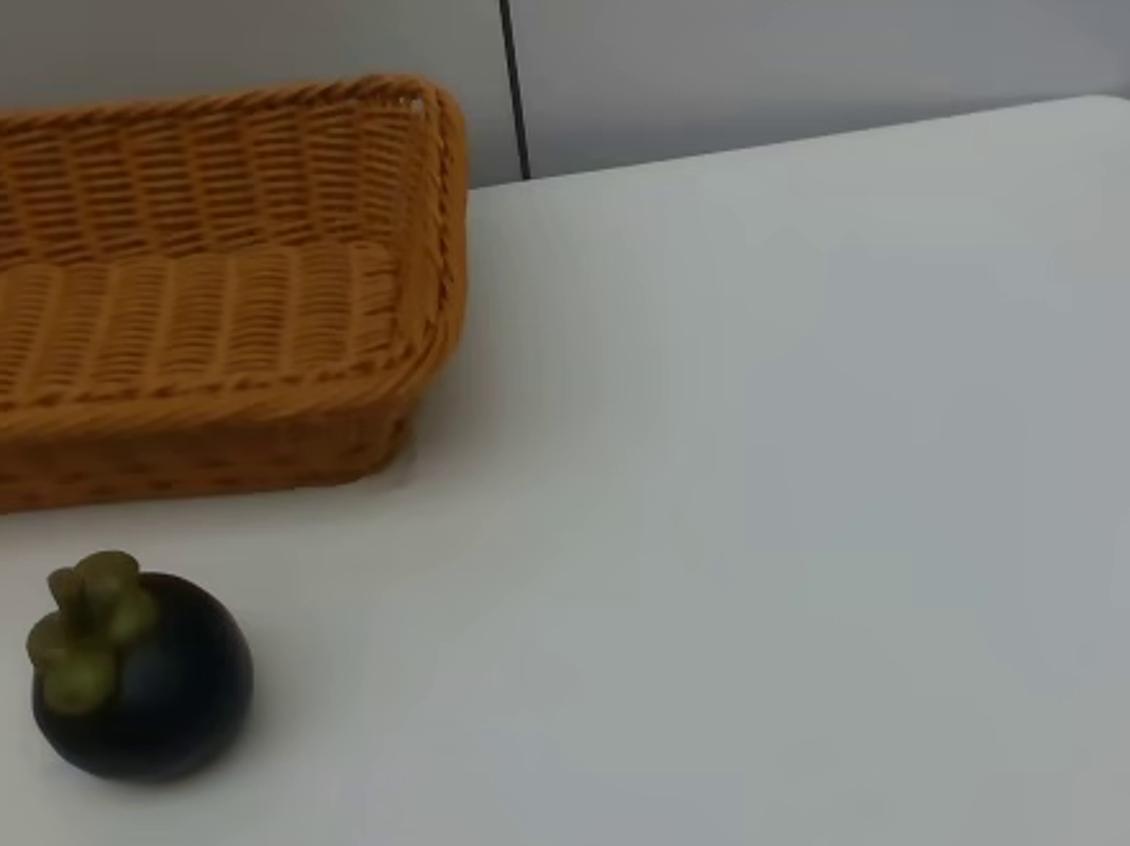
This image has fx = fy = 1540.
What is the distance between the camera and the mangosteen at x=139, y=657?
44.3 centimetres.
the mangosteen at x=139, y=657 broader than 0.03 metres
Yes.
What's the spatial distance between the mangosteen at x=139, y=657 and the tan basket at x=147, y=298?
24.9 centimetres.
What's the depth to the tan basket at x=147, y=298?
64.3 centimetres.
